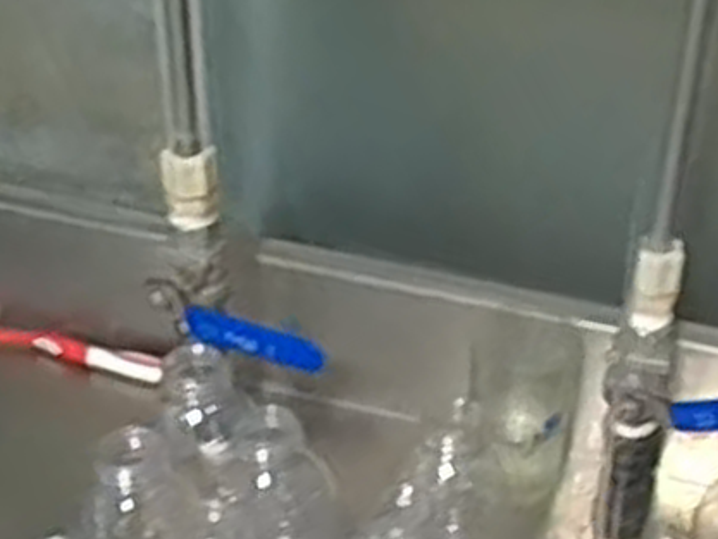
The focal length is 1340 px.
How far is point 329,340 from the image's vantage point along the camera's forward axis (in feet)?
2.799

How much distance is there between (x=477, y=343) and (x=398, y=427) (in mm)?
109

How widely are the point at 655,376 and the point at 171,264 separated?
0.266 metres

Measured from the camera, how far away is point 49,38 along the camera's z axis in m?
0.968

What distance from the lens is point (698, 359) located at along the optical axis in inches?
29.72

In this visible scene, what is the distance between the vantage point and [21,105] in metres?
1.012

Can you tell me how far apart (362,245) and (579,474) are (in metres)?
0.231

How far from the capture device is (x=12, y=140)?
1.036m

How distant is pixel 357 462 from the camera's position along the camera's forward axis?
2.909ft

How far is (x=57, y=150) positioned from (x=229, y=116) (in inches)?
6.96

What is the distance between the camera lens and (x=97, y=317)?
925 mm

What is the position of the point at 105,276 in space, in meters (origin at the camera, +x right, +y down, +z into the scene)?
(-0.163, 0.005, 0.900)

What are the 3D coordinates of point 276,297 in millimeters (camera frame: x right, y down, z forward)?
(-50, 17, 835)

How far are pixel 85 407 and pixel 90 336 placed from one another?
0.058m

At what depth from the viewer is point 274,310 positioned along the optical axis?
2.753ft

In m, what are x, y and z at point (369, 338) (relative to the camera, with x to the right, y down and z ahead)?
(0.007, 0.043, 0.844)

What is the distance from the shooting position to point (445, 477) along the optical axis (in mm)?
600
